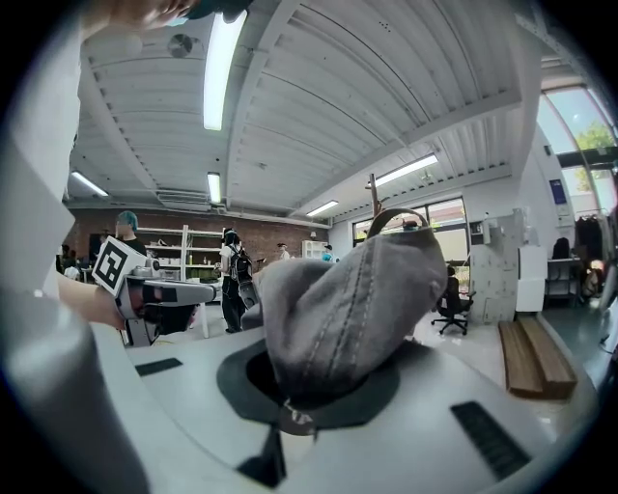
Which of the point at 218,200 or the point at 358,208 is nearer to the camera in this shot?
the point at 218,200

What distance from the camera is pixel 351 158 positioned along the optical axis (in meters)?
2.270

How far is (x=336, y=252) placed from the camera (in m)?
5.691

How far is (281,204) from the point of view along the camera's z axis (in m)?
4.347

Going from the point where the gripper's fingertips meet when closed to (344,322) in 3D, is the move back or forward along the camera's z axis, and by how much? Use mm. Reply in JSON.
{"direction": "back", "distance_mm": 39}

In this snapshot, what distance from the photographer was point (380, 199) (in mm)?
3872

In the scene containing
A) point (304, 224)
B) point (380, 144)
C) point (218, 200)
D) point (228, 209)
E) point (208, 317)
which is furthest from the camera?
point (304, 224)

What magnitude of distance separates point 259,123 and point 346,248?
4.613m

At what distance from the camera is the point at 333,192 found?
365.1cm

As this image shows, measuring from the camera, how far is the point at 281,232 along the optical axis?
200.91 inches

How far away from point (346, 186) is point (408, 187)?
5.194 feet

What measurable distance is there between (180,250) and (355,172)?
4.698m

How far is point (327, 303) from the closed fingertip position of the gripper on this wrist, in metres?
0.043

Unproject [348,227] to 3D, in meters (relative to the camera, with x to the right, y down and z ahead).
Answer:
(1.345, -0.788, 5.218)

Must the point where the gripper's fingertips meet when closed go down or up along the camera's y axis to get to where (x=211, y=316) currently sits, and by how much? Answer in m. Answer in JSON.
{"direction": "down", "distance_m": 1.387}

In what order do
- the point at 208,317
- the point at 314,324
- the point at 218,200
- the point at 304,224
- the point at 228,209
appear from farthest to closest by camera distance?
1. the point at 304,224
2. the point at 228,209
3. the point at 218,200
4. the point at 208,317
5. the point at 314,324

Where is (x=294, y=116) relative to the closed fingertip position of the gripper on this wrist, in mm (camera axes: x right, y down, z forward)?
(-210, -1710, 1335)

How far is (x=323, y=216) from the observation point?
5673 mm

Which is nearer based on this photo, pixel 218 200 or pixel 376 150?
pixel 376 150

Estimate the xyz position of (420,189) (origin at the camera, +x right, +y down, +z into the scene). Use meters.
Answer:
(2.690, -1.461, 2.957)

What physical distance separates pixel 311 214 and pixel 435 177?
3.274m

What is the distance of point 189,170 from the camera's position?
2.213 meters

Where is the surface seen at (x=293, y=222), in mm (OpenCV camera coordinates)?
(-651, -934, 5089)

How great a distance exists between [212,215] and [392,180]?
5.064m

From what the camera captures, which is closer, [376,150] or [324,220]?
[376,150]

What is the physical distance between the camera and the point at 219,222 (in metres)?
4.099

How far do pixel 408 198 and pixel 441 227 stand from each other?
1101 mm
